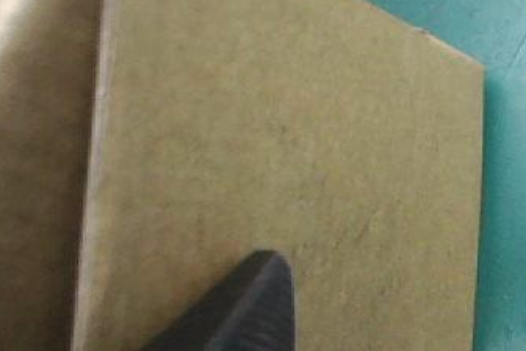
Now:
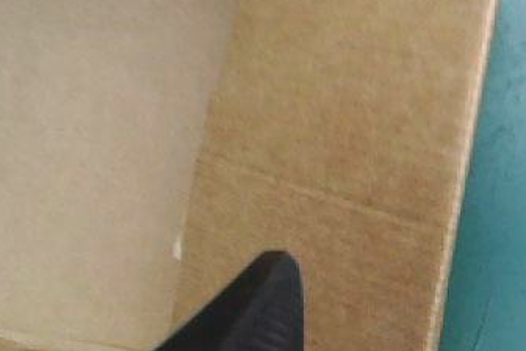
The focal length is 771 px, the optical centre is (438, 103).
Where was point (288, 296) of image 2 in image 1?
on the gripper
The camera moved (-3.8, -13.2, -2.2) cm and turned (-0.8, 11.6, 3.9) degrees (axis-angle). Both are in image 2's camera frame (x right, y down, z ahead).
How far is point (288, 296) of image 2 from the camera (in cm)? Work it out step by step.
Same point in image 1: it moves with the camera, so can't triangulate
Estimated depth ≈ 11.1 cm
